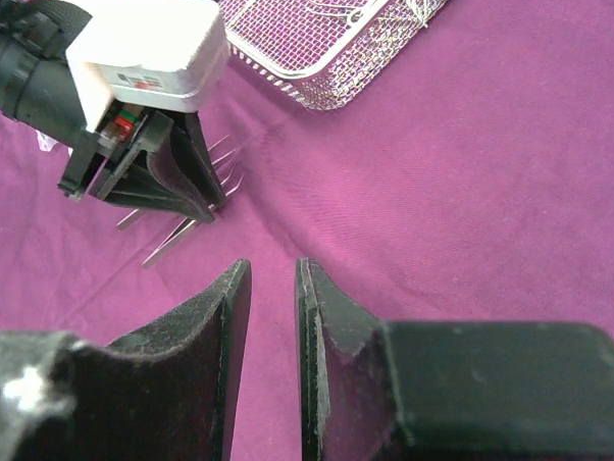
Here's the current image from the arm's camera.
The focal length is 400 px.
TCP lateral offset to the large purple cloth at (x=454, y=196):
right: 0.117 meters
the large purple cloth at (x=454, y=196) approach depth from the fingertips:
0.099 meters
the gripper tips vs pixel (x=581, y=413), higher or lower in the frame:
higher
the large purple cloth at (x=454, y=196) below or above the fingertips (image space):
above
